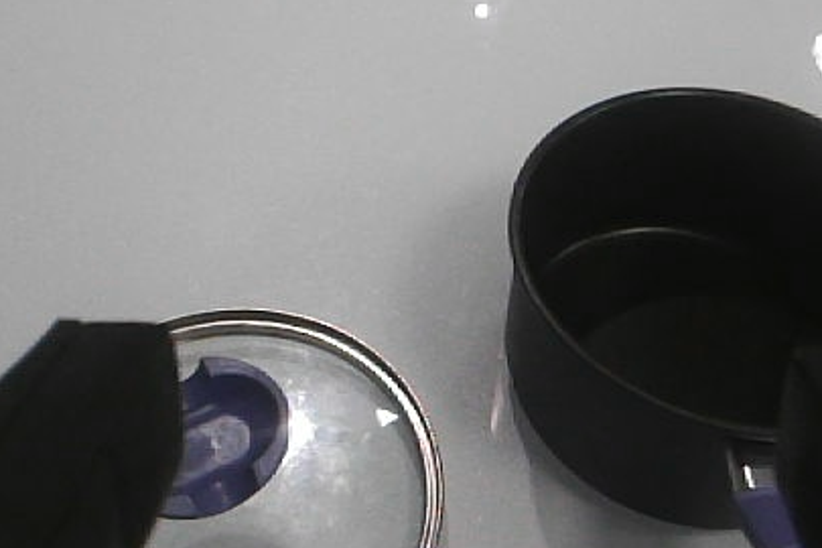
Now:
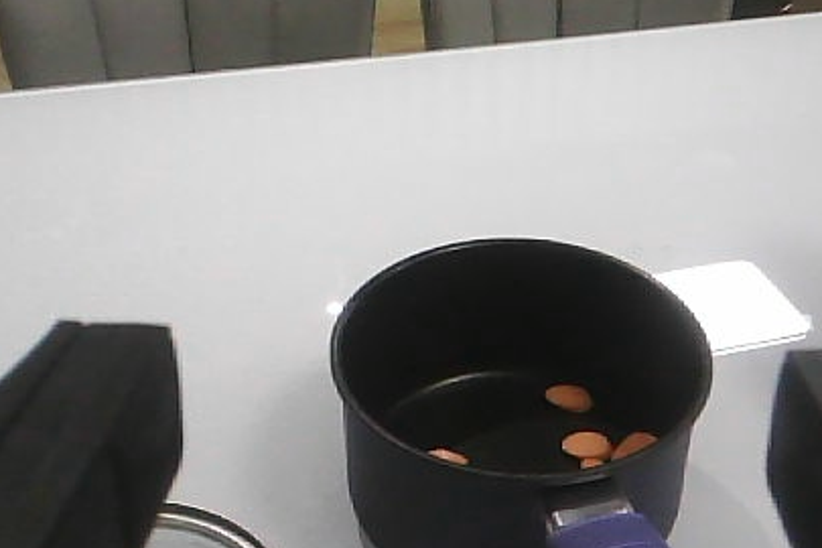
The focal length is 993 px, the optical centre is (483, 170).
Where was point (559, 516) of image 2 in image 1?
[750, 473]
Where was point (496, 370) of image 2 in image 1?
[680, 227]
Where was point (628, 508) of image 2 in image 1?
out of view
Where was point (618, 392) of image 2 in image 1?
[819, 289]
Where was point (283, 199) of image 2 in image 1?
out of view
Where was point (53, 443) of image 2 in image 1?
on the gripper
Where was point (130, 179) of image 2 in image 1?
out of view
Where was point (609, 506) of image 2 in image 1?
hidden
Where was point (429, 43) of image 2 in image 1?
out of view
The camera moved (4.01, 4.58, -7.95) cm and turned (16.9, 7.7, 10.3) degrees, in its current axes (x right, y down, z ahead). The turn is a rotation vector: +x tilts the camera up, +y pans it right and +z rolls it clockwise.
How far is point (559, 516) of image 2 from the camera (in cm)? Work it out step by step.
Same point in image 1: (750, 473)
Lens distortion: small
Corrected for the turn = (750, 473) rotated by (-16.9, -7.7, -10.3) degrees = (720, 768)
Shift in y = 768 - 516 = 252 px
Pixels from centre = 768 - 170 = 598 px
Depth = (focal length × move down - pixels from centre × move ahead) / shift = (993 × 4.58 - 598 × (-7.95)) / 252 = (4547.94 - (-4754.1)) / 252 = 9302.04 / 252 = 36.9 cm
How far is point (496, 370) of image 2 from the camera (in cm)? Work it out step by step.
Same point in image 1: (680, 227)
Lens distortion: small
Corrected for the turn = (680, 227) rotated by (-16.9, -7.7, -10.3) degrees = (586, 503)
Shift in y = 503 - 370 = 133 px
Pixels from centre = 503 - 170 = 333 px
Depth = (focal length × move down - pixels from centre × move ahead) / shift = (993 × 4.58 - 333 × (-7.95)) / 133 = (4547.94 - (-2647.35)) / 133 = 7195.29 / 133 = 54.1 cm
